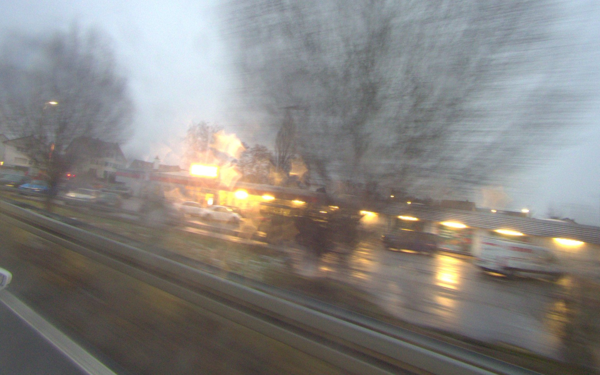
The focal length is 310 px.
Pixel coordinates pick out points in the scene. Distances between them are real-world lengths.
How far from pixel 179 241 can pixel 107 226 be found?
502cm

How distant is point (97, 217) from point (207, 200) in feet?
78.9

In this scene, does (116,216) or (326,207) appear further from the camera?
(116,216)

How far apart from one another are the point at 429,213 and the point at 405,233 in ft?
2.26

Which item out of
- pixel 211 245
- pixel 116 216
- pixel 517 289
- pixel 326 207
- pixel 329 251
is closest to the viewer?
pixel 326 207

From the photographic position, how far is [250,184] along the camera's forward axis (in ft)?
146

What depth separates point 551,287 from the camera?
21.4ft

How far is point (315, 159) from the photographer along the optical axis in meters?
5.06

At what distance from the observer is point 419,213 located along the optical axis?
198 inches

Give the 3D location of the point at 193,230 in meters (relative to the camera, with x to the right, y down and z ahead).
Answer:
(-6.70, 2.09, 19.23)

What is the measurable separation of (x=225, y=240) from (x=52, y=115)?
33.1ft

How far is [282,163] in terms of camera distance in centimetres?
571

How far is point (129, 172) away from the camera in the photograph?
58.8 m

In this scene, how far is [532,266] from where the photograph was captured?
6837mm

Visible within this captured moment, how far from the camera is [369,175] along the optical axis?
518cm

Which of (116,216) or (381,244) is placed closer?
(381,244)

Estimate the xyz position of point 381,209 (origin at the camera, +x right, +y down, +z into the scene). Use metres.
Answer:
(1.48, 0.24, 5.71)

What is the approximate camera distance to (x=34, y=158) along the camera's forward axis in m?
11.7

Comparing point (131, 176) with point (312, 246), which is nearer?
point (312, 246)

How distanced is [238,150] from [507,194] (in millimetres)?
4430

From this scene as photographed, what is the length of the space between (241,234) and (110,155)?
27.2 feet

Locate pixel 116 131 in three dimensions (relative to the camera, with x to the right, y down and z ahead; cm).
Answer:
(-749, -252, 1246)

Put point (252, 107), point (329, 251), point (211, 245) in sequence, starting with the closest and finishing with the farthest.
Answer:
point (252, 107)
point (329, 251)
point (211, 245)
